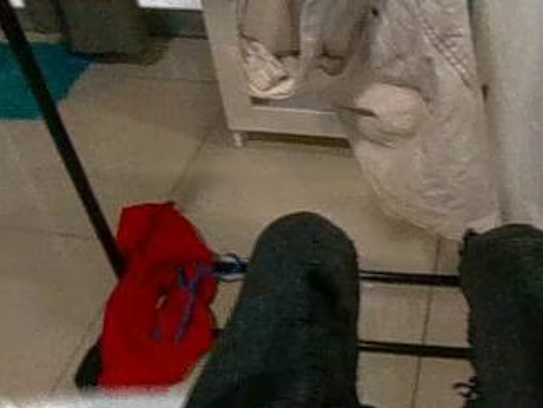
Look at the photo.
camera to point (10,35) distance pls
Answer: Close to 81.8 centimetres.
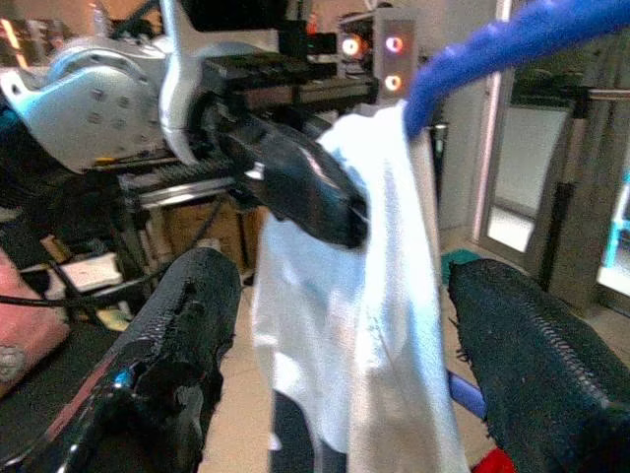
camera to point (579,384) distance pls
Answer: Close to 5.8 centimetres.
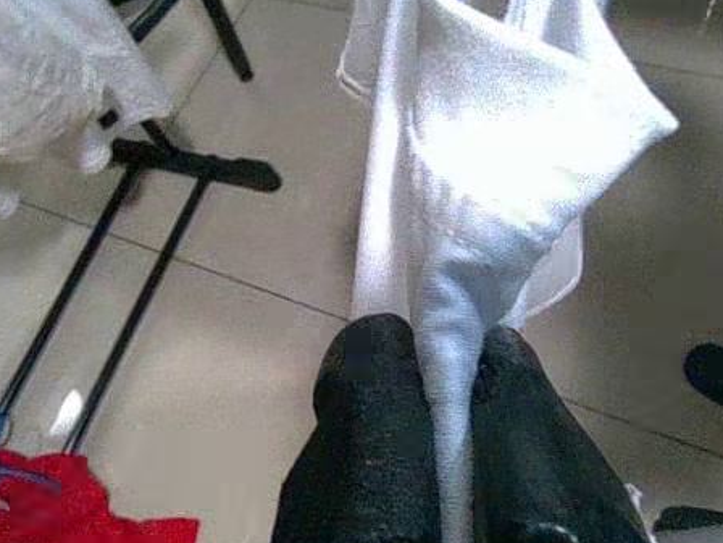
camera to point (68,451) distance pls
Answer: Close to 85.4 centimetres.
